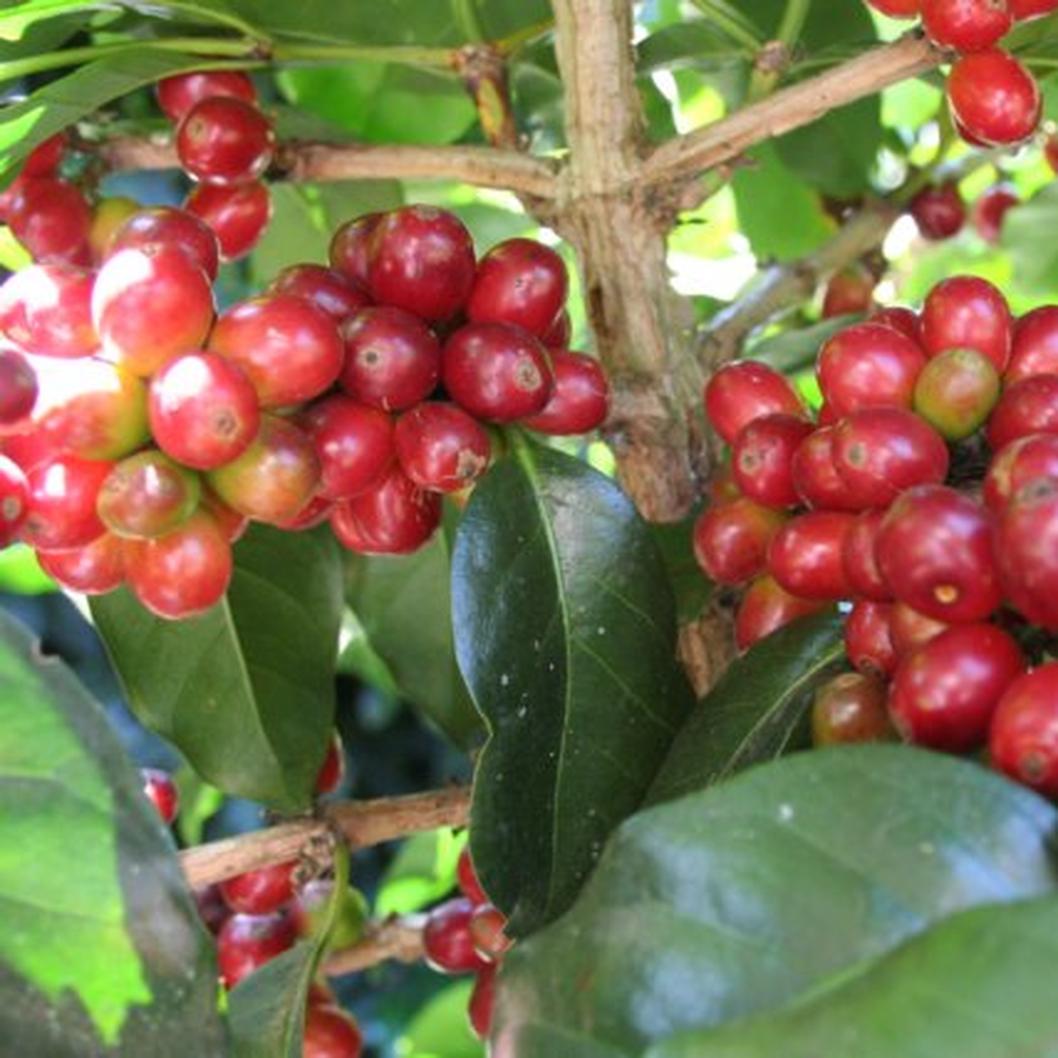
Q: From this vantage point, how far off is the green leaf located at (561, 670)? Measure in m. Just the number.
A: 0.322
Q: Which is nearer in depth, the spot at pixel (910, 533) or the stem located at (328, 828)?
A: spot at pixel (910, 533)
Q: Please verify whether the lens is less than 0.5 m from the spot at pixel (13, 496).
A: Yes.
Q: In this picture, how far from the camera is the spot at pixel (100, 328)? Measure in m. Just the number.
A: 0.307
Q: please estimate depth for the spot at pixel (73, 345)
Measure in m. Just the number.
A: 0.313
